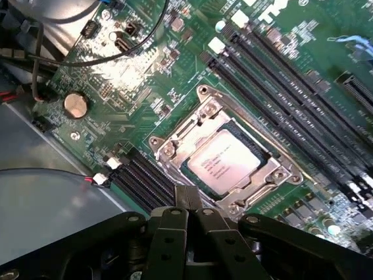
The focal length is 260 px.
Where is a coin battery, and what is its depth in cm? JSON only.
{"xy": [75, 104], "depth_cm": 20.8}
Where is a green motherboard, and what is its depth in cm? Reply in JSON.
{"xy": [154, 69], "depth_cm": 19.1}
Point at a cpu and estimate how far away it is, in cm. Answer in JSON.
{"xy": [222, 162], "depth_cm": 19.2}
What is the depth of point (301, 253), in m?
0.09
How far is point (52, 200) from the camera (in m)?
0.18
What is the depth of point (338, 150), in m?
0.18
